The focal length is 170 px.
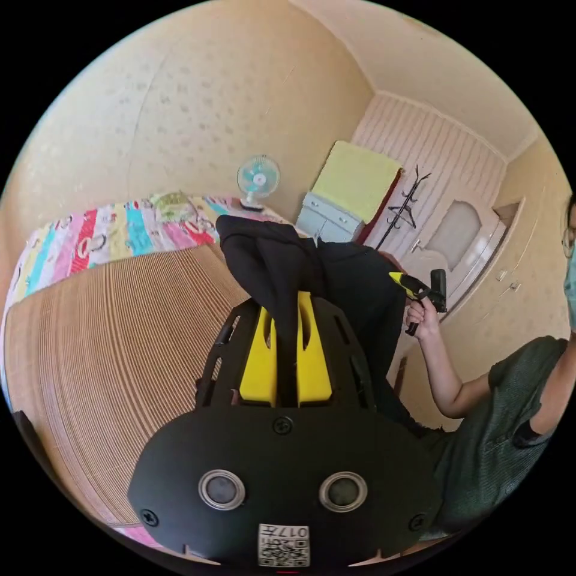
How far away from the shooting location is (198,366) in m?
0.435
